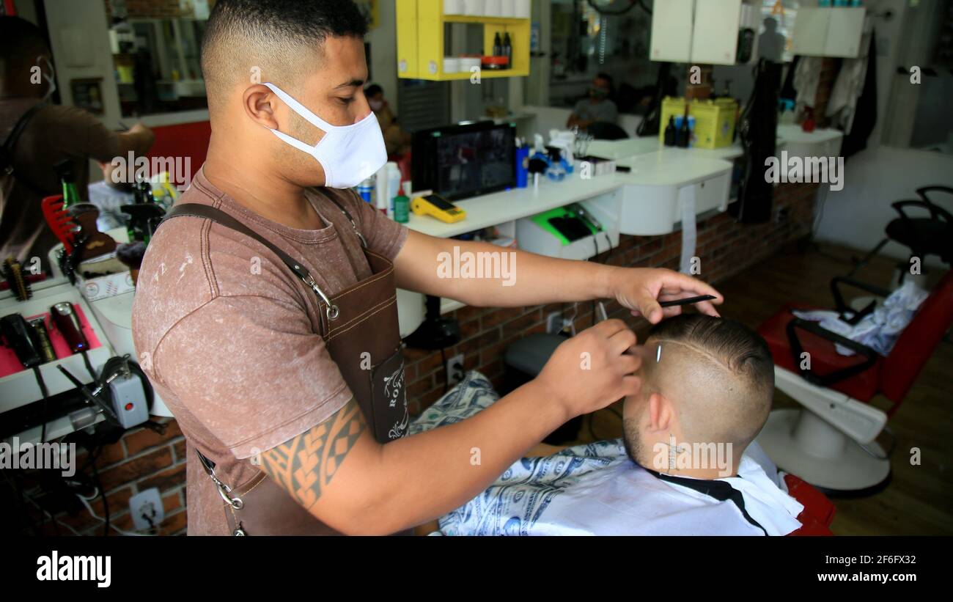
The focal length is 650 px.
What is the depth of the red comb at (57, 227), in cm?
181.6
